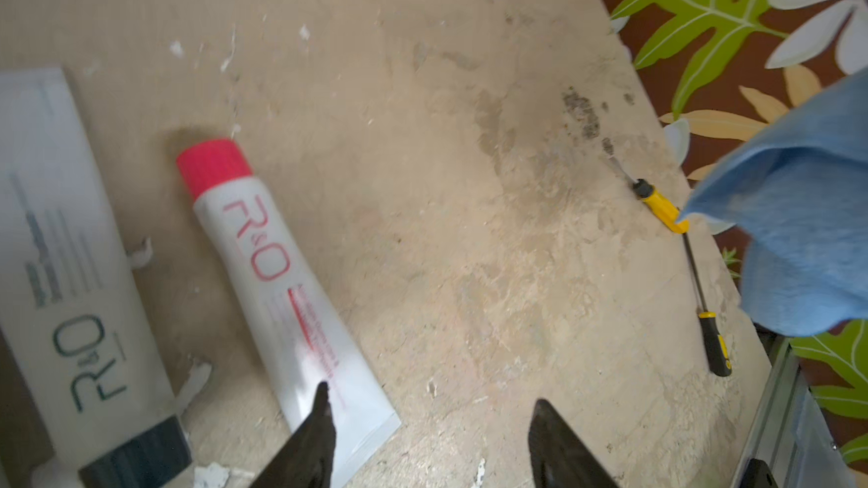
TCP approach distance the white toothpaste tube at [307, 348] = 56 mm
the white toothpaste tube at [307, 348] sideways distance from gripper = 62 mm left
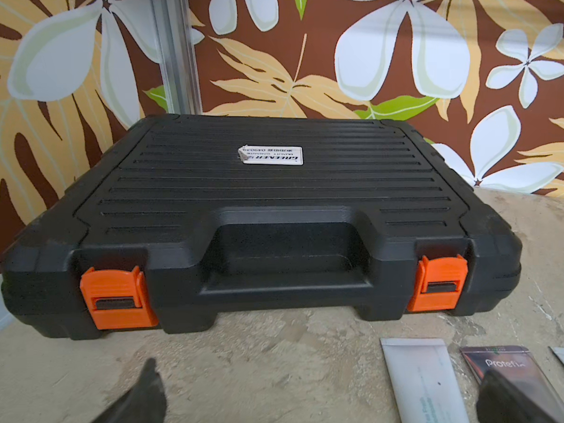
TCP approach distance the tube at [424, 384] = 77 mm
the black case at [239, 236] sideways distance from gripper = 66 mm left
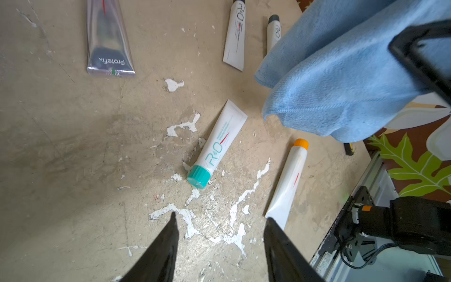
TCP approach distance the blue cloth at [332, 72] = 106 mm
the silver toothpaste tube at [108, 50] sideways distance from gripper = 154 mm left
